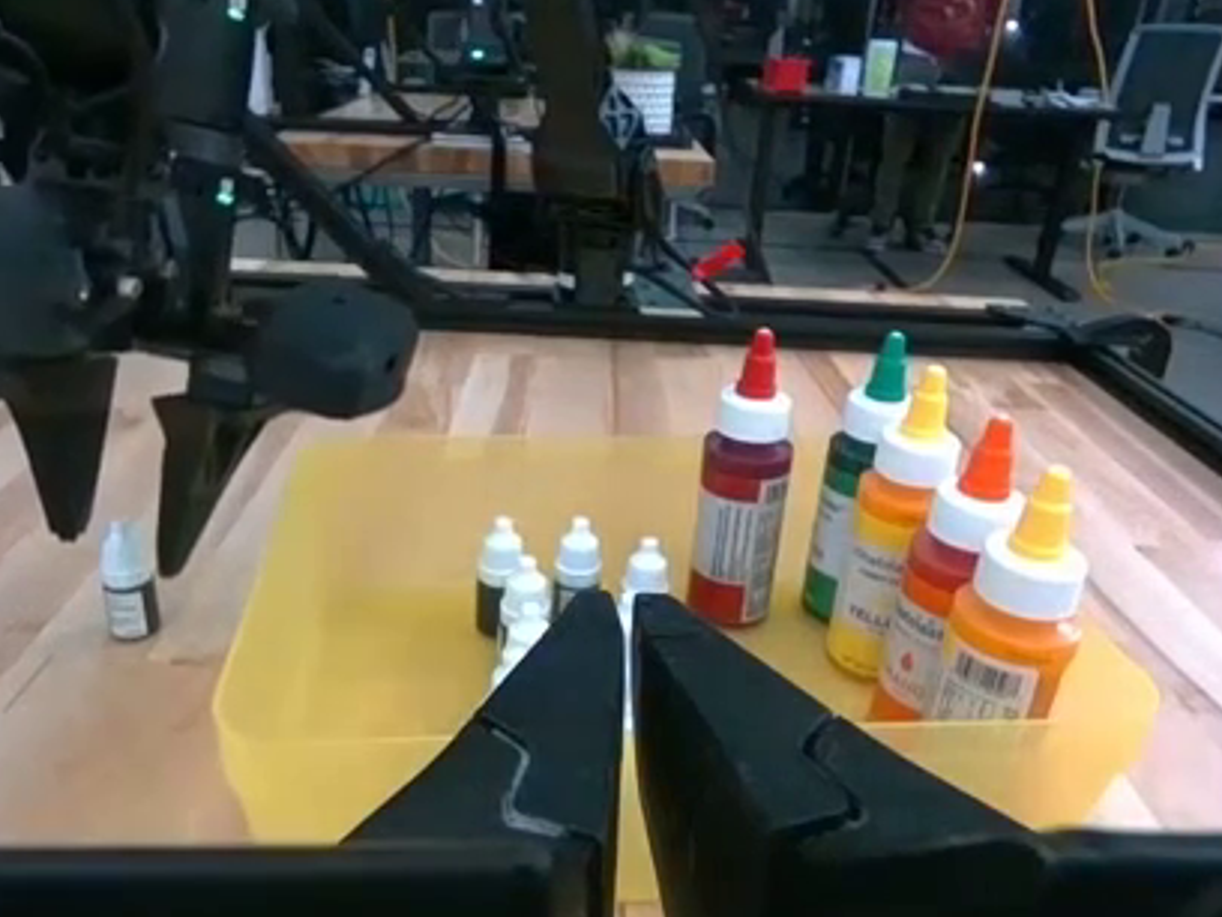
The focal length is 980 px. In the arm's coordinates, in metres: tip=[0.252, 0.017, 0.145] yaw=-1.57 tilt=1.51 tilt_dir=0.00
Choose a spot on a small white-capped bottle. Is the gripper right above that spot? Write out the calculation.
Small white-capped bottle: pixel (130, 603)
Going straight down, the gripper lands: below the image
Offset right in the image: about -0.169 m
Offset up in the image: about 0.225 m
Image right, in the arm's axes = (cos(yaw), sin(yaw)) = (cos(-1.57), sin(-1.57)) = (0.001, -1.000)
Image up, in the arm's axes = (-sin(yaw), cos(yaw)) = (1.000, 0.001)
Move = offset right * image right + offset up * image up = -0.169 * (0.001, -1.000) + 0.225 * (1.000, 0.001) = (0.225, 0.169) m
New position = tip + move = (0.252, 0.017) + (0.225, 0.169) = (0.477, 0.186) m
Length of the move = sqrt(0.225^2 + 0.169^2) = 0.281 m
Lined up (within 0.02 m)? 0.281 >= 0.02, so no
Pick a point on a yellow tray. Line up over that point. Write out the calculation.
Yellow tray: pixel (351, 690)
Going straight down, the gripper lands: below the image
Offset right in the image: about -0.081 m
Offset up in the image: about 0.200 m
Image right, in the arm's axes = (cos(yaw), sin(yaw)) = (cos(-1.57), sin(-1.57)) = (0.001, -1.000)
Image up, in the arm's axes = (-sin(yaw), cos(yaw)) = (1.000, 0.001)
Move = offset right * image right + offset up * image up = -0.081 * (0.001, -1.000) + 0.200 * (1.000, 0.001) = (0.200, 0.081) m
New position = tip + move = (0.252, 0.017) + (0.200, 0.081) = (0.452, 0.098) m
Length of the move = sqrt(0.200^2 + 0.081^2) = 0.216 m
Lined up to begin with (within 0.02 m)? 0.216 >= 0.02, so no
